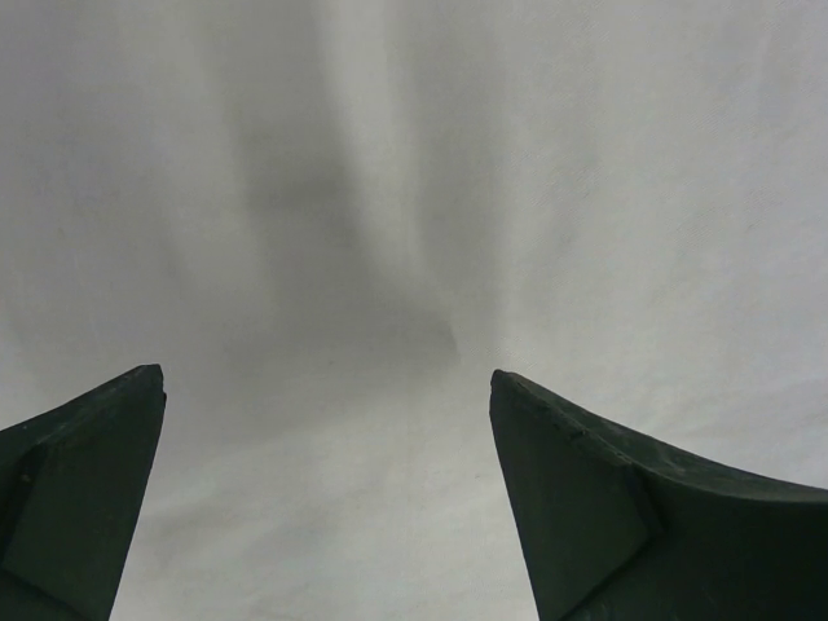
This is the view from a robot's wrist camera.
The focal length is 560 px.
The z-distance from the camera to the cloth at (x=337, y=203) is 154 millimeters.
